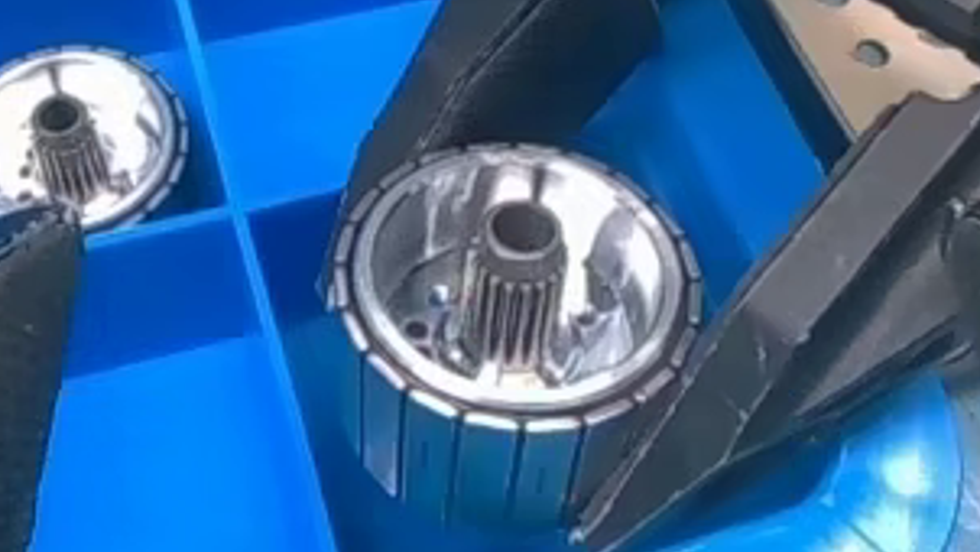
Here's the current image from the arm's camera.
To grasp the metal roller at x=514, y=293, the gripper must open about 1.5 inches.
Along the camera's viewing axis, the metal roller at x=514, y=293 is 5.1 inches out.
